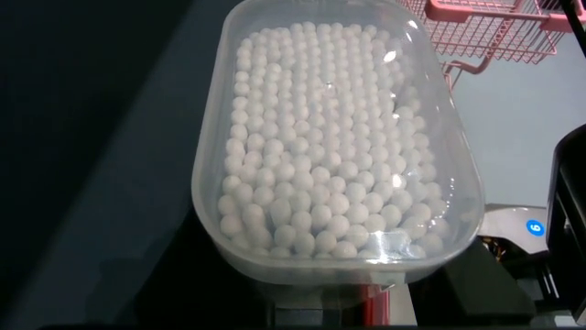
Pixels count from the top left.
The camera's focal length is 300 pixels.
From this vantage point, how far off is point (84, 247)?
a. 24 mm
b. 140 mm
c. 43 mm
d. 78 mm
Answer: b
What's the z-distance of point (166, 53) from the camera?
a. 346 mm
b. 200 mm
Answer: b
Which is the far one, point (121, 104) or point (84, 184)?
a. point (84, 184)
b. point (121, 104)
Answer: b
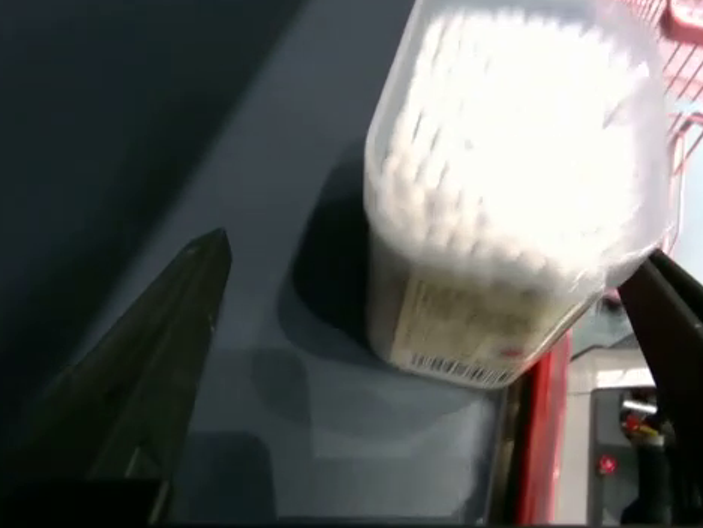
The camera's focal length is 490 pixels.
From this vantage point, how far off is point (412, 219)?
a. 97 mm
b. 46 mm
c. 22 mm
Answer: a
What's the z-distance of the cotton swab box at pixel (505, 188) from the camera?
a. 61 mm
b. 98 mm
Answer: b
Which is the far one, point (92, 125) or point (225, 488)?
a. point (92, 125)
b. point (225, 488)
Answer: a
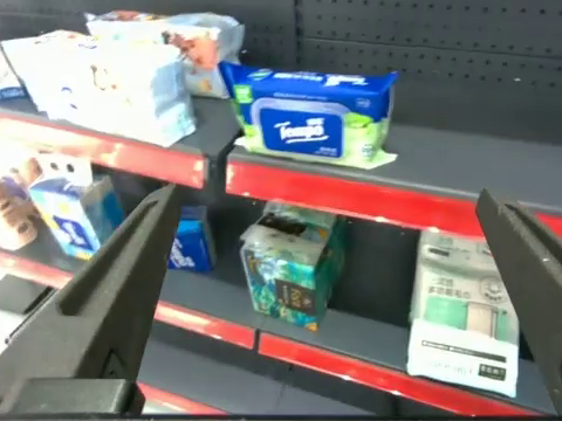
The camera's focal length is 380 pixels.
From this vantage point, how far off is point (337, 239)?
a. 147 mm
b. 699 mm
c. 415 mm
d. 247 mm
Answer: b
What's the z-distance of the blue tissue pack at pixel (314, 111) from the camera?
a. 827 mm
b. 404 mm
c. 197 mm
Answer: b
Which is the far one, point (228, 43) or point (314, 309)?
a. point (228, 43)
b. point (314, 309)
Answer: b
